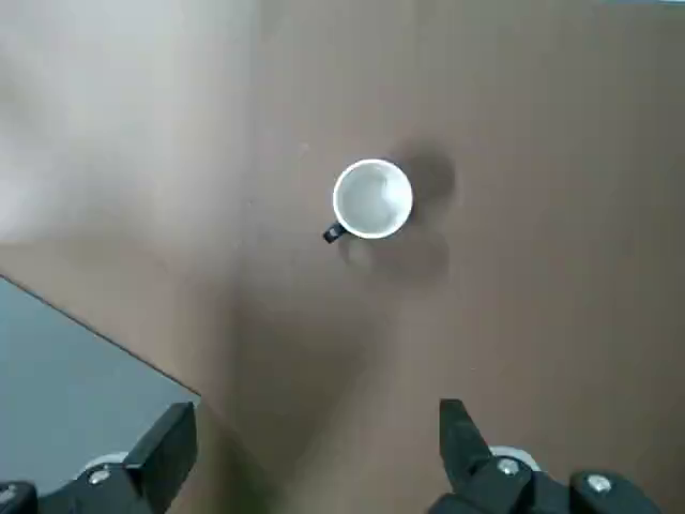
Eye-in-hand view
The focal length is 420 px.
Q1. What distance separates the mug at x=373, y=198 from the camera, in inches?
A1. 22.8 in

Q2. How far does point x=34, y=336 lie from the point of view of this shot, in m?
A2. 0.546 m

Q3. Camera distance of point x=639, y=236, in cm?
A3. 59.1 cm

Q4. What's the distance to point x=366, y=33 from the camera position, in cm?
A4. 56.3 cm

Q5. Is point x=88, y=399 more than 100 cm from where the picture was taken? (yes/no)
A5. No

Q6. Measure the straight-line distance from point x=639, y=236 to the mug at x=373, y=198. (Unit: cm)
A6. 38.8 cm

